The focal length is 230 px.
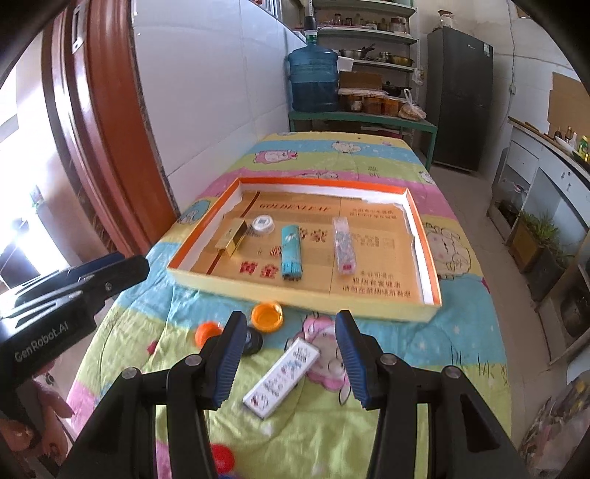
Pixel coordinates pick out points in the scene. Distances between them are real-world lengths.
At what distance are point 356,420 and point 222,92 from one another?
65.9 cm

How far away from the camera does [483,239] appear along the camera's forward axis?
101.3 centimetres

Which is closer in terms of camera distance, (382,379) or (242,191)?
(382,379)

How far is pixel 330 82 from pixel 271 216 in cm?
105.9

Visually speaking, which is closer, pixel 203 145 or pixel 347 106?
pixel 203 145

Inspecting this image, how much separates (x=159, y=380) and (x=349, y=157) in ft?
1.879

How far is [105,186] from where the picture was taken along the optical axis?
9.89 inches

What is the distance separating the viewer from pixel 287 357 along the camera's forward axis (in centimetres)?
18.2

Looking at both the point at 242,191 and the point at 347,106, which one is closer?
the point at 242,191

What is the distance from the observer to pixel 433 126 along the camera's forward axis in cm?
87.1

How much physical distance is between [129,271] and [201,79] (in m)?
0.458

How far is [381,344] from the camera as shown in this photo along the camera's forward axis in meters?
0.190

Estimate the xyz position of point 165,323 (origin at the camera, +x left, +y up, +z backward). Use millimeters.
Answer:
(145, -75, -220)

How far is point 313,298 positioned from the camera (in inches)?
8.05

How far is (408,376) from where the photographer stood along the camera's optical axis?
0.212ft

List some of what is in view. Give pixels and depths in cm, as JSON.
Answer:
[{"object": "orange cap", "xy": [267, 315], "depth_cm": 21.9}, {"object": "shallow tray", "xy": [295, 290], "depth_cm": 20.4}, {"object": "printed cotton-like cloth", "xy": [368, 423], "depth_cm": 14.0}]

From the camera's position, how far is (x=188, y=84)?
12.40 inches

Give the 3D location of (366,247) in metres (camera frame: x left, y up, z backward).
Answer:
(-0.094, 0.013, -0.278)
